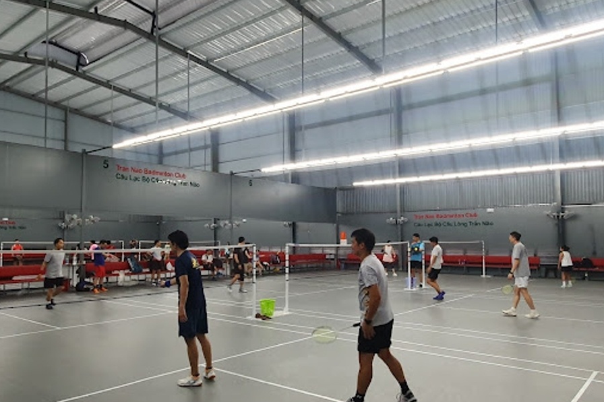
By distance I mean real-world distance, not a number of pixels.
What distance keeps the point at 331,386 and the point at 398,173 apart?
21967 mm

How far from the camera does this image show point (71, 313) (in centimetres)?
1145

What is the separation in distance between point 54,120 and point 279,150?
1626cm

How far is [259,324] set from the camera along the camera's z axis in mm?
10024

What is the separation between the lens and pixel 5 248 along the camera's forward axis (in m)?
27.7

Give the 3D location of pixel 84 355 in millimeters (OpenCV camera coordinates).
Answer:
(-3499, 2494, 7160)

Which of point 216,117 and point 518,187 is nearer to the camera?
point 216,117

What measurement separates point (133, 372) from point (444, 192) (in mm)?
23110

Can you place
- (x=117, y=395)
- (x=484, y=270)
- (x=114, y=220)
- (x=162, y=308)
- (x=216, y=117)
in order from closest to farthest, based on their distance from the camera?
1. (x=117, y=395)
2. (x=162, y=308)
3. (x=216, y=117)
4. (x=484, y=270)
5. (x=114, y=220)

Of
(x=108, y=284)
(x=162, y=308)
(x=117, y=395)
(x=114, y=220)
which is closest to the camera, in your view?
(x=117, y=395)

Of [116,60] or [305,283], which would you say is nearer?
[305,283]

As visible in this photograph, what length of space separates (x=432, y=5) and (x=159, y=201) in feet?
46.4

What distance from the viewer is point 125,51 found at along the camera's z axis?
23564 mm

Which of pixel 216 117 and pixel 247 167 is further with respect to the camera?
pixel 247 167

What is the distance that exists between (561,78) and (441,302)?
46.9 feet

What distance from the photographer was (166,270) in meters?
19.6

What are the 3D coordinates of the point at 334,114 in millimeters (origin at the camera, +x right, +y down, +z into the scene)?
(1990, -5367, 28769)

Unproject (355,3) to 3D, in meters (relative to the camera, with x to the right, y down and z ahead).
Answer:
(2.18, -8.16, 19.12)

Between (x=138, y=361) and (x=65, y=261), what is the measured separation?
11452mm

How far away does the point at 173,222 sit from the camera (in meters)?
37.4

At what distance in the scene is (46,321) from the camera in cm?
1023

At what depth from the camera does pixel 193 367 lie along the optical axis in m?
5.66

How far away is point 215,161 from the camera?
109 ft
